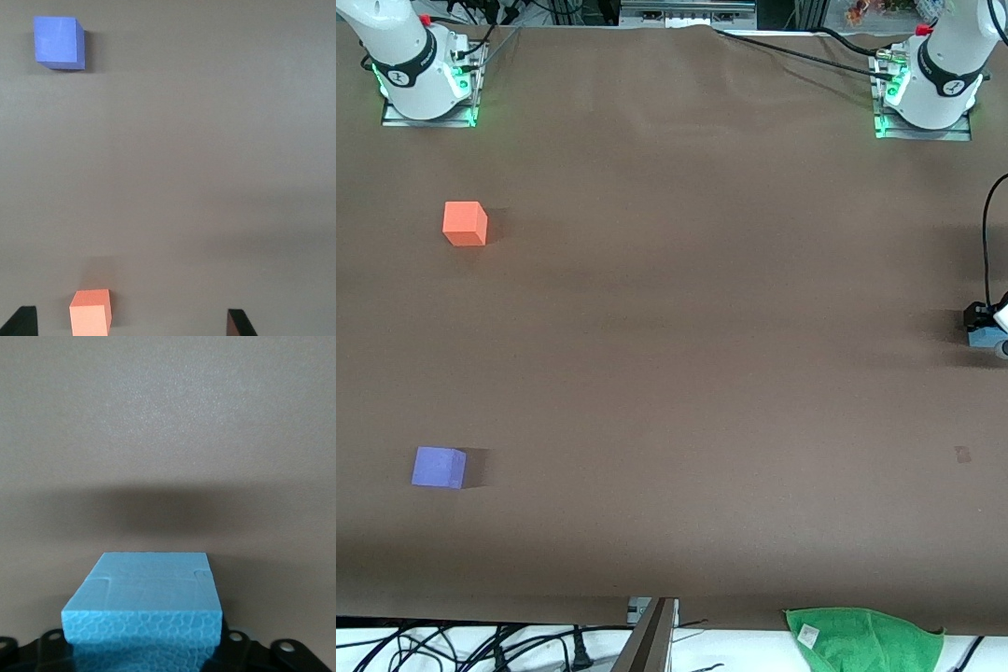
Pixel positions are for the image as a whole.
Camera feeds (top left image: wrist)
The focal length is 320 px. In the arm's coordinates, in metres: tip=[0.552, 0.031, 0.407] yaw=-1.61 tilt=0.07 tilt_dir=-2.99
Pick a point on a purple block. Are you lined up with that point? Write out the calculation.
Purple block: at (60, 42)
Where the gripper would land: (144, 188)
Error right in the image: about -0.114 m
Error up in the image: about 0.222 m
Image right, in the arm's axes = (cos(yaw), sin(yaw)) = (cos(-1.61), sin(-1.61)) = (-0.039, -0.999)
Image up, in the arm's axes = (-sin(yaw), cos(yaw)) = (0.999, -0.039)
Move = error right * image right + error up * image up = -0.114 * (-0.039, -0.999) + 0.222 * (0.999, -0.039) = (0.226, 0.105) m
Target = tip + move = (0.552, 0.031) + (0.226, 0.105) = (0.778, 0.136) m
Length of the move = sqrt(0.226^2 + 0.105^2) = 0.249 m
Lined up (within 0.02 m)? 0.249 >= 0.02, so no
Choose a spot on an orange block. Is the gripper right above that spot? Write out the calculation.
Orange block: at (89, 312)
Where the gripper would land: (144, 188)
Error right in the image: about -0.098 m
Error up in the image: about -0.207 m
Image right, in the arm's axes = (cos(yaw), sin(yaw)) = (cos(-1.61), sin(-1.61)) = (-0.039, -0.999)
Image up, in the arm's axes = (-sin(yaw), cos(yaw)) = (0.999, -0.039)
Move = error right * image right + error up * image up = -0.098 * (-0.039, -0.999) + (-0.207) * (0.999, -0.039) = (-0.203, 0.106) m
Target = tip + move = (0.552, 0.031) + (-0.203, 0.106) = (0.349, 0.137) m
Length of the move = sqrt((-0.203)^2 + 0.106^2) = 0.229 m
Lined up (within 0.02 m)? 0.229 >= 0.02, so no
